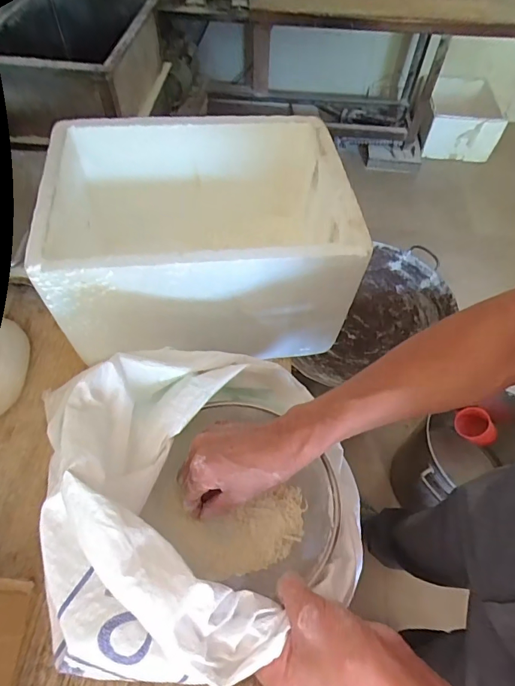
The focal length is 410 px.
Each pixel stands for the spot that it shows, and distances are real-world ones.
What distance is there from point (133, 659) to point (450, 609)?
1040 millimetres

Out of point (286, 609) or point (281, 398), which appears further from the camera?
point (281, 398)

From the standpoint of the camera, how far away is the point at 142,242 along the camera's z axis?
878 millimetres

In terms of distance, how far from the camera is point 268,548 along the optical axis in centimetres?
42.3

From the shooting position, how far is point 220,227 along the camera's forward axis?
912 mm

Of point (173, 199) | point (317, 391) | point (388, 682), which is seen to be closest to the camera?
point (388, 682)

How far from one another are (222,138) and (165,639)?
752 mm

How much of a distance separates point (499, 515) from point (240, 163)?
73.1 cm

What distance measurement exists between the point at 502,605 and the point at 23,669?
0.578 metres

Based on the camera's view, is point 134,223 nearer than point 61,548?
No

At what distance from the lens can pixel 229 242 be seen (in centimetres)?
93.7

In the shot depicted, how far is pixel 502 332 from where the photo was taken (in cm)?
37.0

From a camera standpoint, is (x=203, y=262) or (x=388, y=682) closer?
(x=388, y=682)

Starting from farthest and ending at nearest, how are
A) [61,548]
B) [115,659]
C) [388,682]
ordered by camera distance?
[61,548]
[115,659]
[388,682]

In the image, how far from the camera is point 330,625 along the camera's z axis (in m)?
0.304

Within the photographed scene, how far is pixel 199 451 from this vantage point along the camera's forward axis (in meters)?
0.392

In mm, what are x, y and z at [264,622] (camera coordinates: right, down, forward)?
(5, 213, 315)

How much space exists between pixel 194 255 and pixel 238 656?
419 mm

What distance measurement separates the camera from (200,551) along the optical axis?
0.420 meters

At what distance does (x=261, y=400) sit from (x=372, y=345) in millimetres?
868

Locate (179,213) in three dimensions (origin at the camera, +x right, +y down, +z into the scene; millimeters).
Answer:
(-165, -274, 874)

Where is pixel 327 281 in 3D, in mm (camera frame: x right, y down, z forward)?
(100, -88, 595)

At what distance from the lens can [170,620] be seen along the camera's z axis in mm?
280
